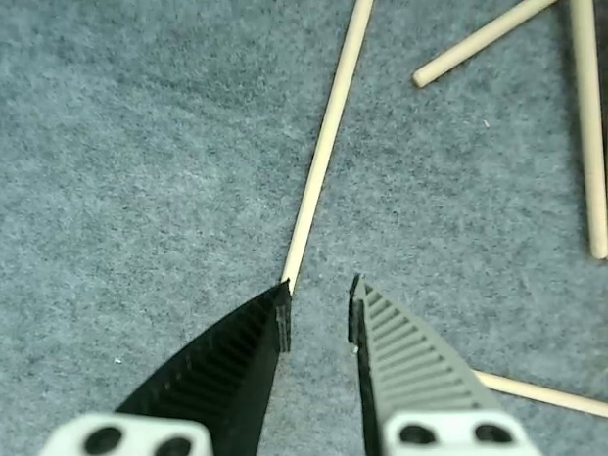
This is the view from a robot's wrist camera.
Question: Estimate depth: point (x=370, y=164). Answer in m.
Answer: 0.159 meters

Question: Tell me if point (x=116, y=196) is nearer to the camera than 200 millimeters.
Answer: yes

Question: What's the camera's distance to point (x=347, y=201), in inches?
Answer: 6.5 inches

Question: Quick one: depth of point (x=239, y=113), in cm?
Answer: 15.5 centimeters

